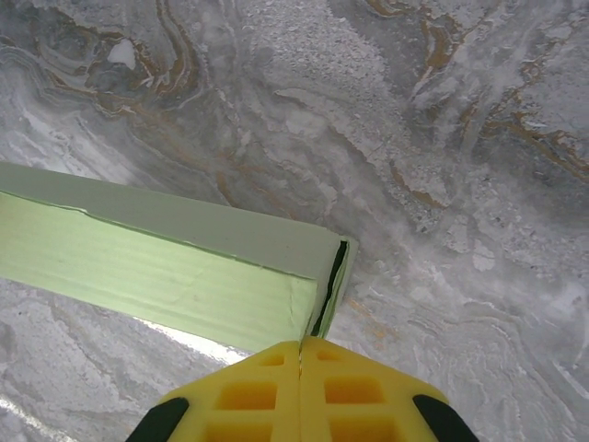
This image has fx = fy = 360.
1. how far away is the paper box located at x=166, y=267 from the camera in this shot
4.0 inches
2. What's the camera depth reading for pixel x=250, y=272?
3.8 inches
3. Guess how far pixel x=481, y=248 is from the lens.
7.7 inches
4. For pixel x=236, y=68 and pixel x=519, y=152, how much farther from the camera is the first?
1.2 inches
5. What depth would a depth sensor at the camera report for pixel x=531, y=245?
7.5 inches
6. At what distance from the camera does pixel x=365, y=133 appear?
8.2 inches
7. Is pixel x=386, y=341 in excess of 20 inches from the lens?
no
